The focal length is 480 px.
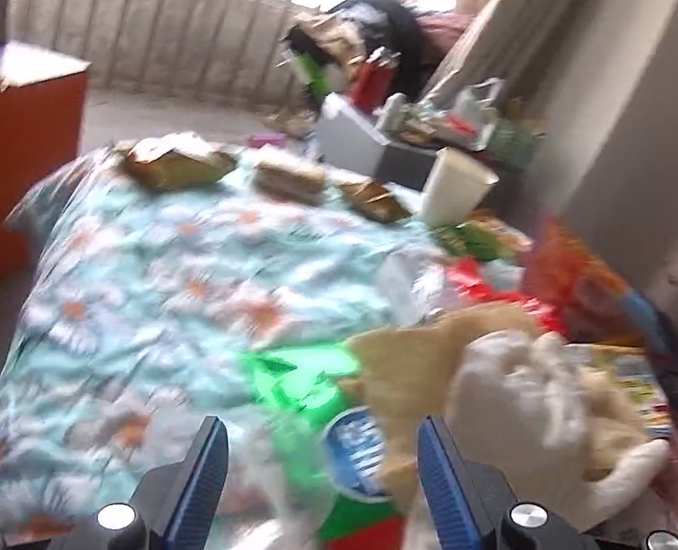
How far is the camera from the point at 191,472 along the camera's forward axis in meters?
0.087

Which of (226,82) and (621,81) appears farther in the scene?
(226,82)

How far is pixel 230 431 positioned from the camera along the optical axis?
233 mm

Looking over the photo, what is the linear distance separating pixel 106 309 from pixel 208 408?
9.1 centimetres

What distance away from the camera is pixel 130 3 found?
5.730ft

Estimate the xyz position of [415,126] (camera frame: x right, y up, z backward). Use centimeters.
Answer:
(20.9, 41.1, -125.1)

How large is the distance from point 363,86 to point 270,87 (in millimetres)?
1187

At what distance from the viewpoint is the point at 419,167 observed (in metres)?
1.198

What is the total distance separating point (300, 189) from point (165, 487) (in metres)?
0.405

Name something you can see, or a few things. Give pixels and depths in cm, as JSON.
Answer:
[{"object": "green packet", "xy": [300, 376], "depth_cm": 26.7}]

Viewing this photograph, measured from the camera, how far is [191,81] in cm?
212.0

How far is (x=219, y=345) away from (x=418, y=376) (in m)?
0.126

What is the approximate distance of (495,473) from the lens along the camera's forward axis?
89 millimetres

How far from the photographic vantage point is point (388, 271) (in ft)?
1.036

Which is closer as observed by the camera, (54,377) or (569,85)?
(54,377)

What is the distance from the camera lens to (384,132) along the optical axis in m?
1.195

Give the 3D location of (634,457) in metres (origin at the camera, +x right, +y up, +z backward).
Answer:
(0.154, -0.091, -0.198)

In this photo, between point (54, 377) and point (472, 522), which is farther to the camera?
point (54, 377)
